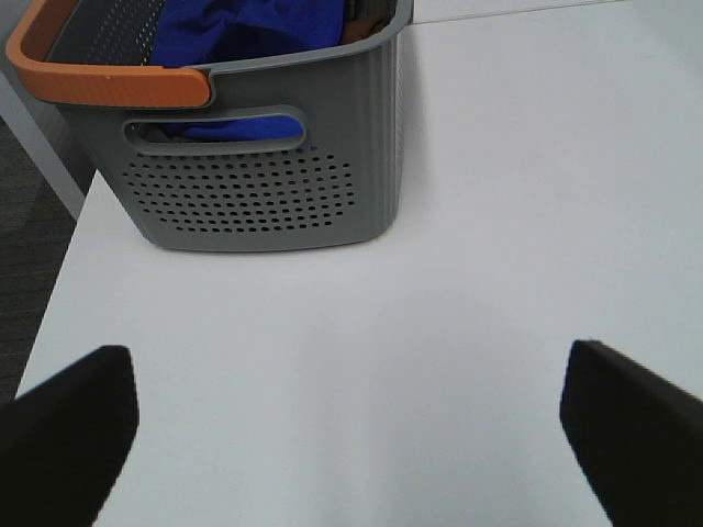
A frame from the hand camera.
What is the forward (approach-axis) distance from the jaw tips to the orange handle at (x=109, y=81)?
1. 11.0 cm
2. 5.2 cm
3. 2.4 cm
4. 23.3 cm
4
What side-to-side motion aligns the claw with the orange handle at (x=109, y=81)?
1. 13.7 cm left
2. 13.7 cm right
1
